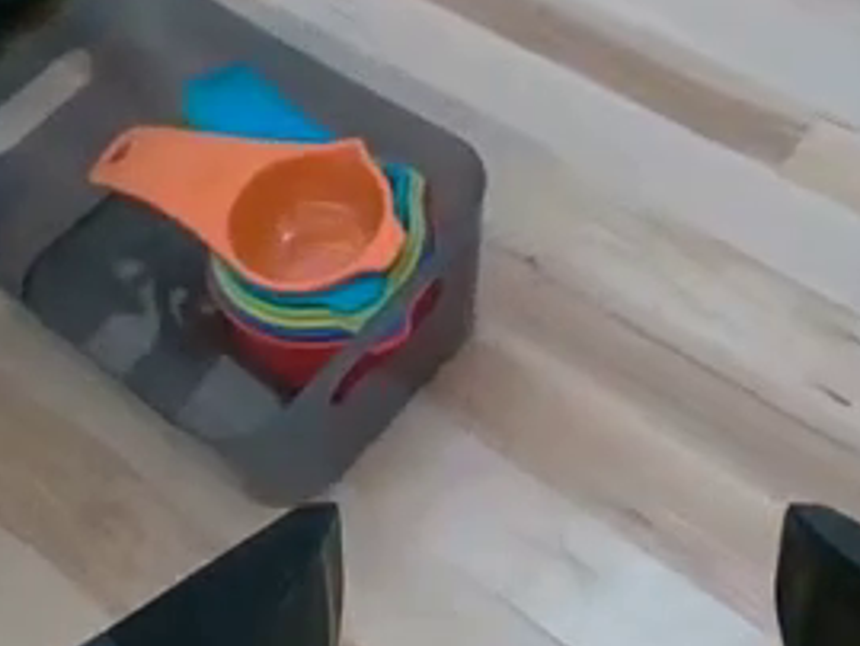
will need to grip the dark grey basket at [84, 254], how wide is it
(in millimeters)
Around 220 millimeters, I'd say.

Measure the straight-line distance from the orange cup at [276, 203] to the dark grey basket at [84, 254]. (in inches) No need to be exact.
About 5 inches.

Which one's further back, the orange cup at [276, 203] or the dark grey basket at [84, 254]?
The dark grey basket is the more distant one.

